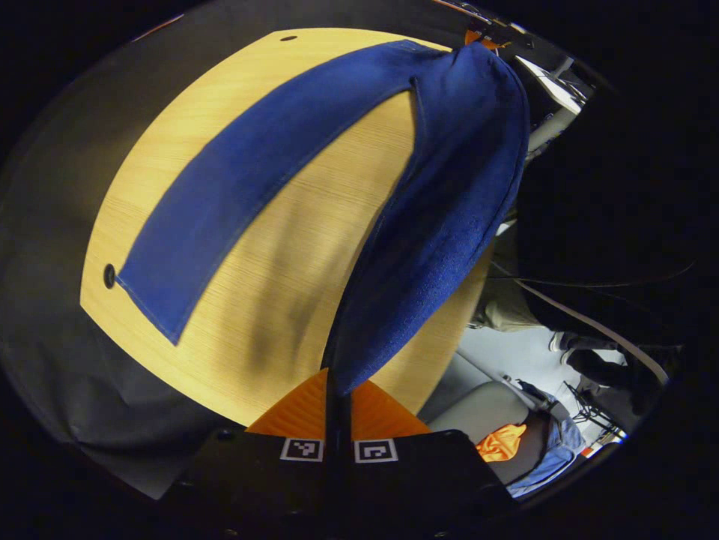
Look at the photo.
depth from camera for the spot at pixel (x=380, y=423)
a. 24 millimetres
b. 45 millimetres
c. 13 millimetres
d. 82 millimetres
d.
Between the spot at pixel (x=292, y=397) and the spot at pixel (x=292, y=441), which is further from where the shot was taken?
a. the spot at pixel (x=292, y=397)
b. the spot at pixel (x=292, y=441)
a.
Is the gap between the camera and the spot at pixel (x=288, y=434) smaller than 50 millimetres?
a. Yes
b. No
b.
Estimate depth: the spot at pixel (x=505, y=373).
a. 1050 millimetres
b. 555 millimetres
a.
